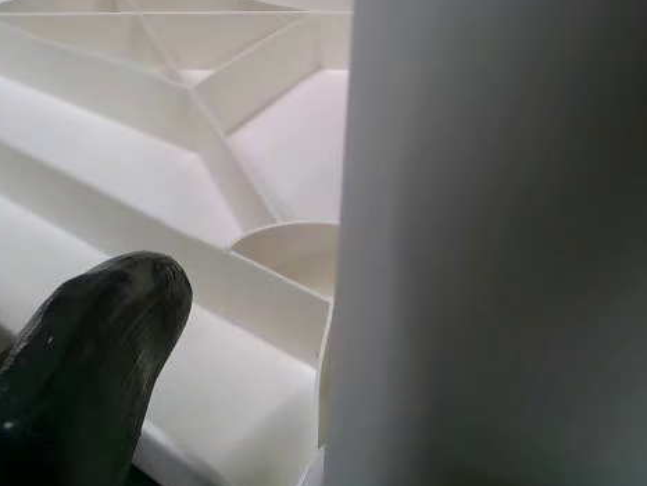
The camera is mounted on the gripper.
### Point (75, 314) closer than 3 cm to the lens? (Y/N)
N

### Point (254, 385) closer than 6.8 cm to the lens? (Y/N)
N

### Point (127, 292) closer than 3.8 cm to the lens? (Y/N)
N

### Point (146, 15) closer than 17 cm to the lens? (Y/N)
N

### Point (270, 17) closer than 60 cm to the lens? (Y/N)
Y

